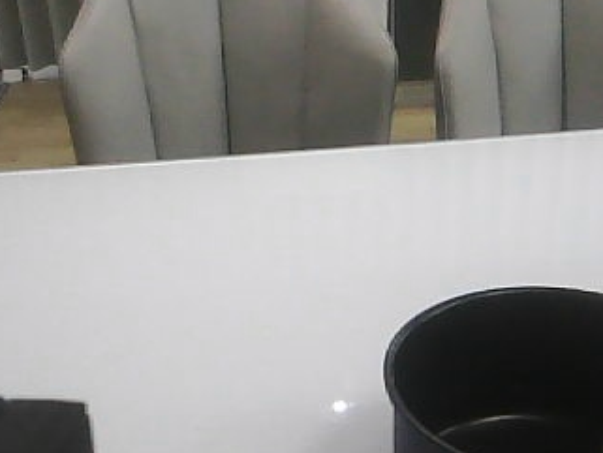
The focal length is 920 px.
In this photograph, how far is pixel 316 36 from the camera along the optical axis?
1.38 metres

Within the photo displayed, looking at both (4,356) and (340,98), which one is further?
(340,98)

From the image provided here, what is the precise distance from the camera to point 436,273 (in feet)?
2.35

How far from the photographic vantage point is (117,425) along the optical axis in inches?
21.76

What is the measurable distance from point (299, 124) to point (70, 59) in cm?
34.7

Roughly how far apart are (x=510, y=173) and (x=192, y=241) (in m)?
0.33

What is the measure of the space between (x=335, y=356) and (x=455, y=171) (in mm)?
357

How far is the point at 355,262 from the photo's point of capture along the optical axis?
0.74 metres

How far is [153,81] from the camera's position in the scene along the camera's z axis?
138.6 centimetres

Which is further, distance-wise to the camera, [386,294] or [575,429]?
[386,294]

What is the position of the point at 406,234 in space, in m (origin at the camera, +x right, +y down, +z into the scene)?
(0.090, 0.006, 0.786)

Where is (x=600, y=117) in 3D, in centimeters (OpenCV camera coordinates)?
(47.9, -17.5, 146.2)

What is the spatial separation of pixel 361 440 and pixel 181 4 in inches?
39.28

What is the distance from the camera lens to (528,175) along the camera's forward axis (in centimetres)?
89.5

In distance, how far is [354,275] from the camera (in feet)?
2.36

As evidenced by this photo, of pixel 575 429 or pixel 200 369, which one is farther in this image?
pixel 200 369

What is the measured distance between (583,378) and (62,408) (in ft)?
1.45

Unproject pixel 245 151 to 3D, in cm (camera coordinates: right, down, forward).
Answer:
(-8.8, -11.8, 145.6)

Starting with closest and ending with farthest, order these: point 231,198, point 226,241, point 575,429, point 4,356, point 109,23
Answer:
1. point 575,429
2. point 4,356
3. point 226,241
4. point 231,198
5. point 109,23

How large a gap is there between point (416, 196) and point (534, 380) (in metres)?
0.36

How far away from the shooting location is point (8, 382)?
0.60 m

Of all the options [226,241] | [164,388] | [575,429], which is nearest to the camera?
[575,429]

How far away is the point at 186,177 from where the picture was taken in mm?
917
